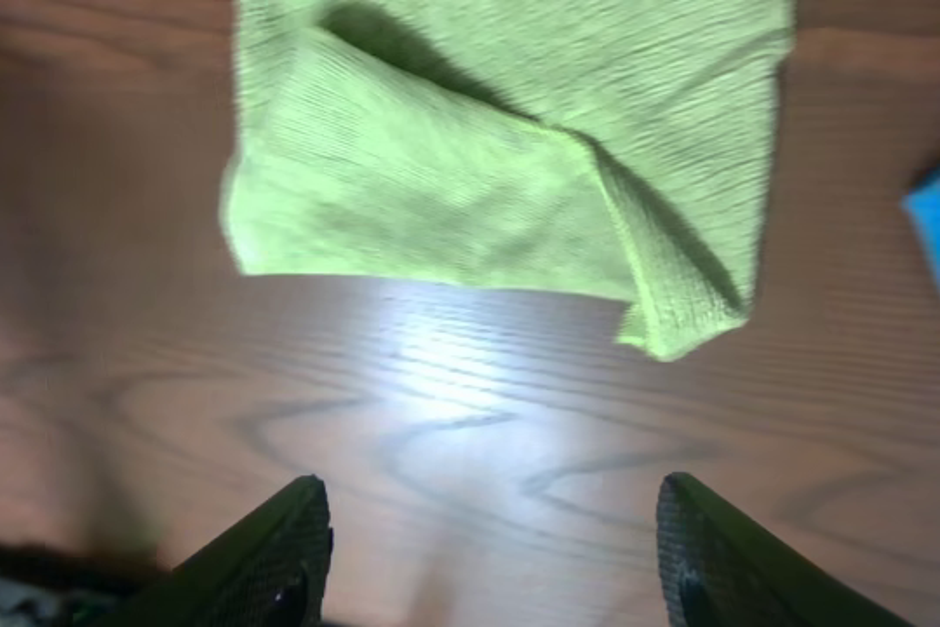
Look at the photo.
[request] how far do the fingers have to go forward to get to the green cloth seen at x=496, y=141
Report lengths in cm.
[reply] 18
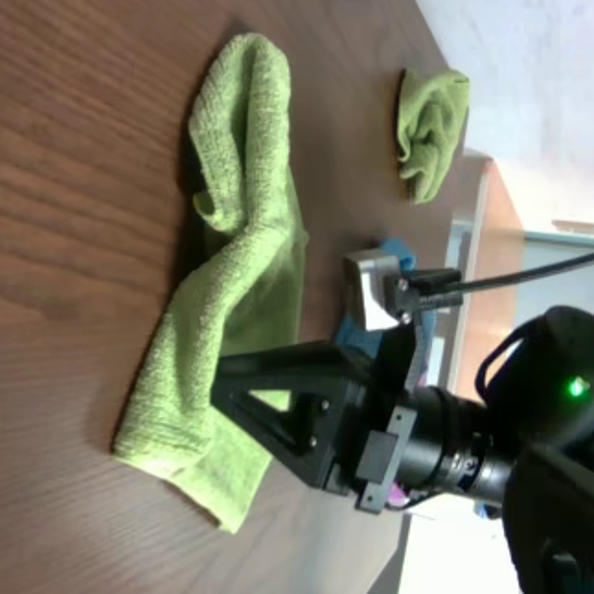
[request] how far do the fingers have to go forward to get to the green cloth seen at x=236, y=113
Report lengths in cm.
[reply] 27
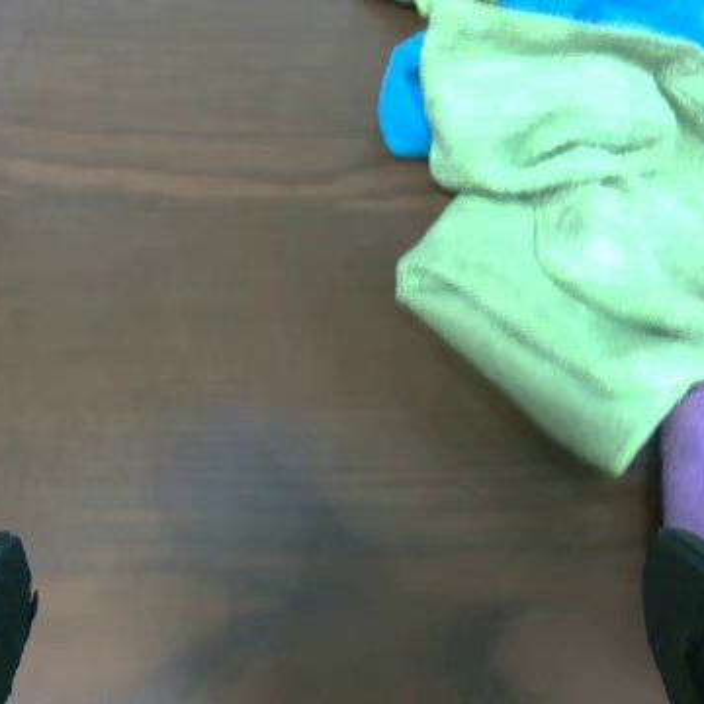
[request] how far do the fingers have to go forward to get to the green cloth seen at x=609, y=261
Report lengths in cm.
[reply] 20
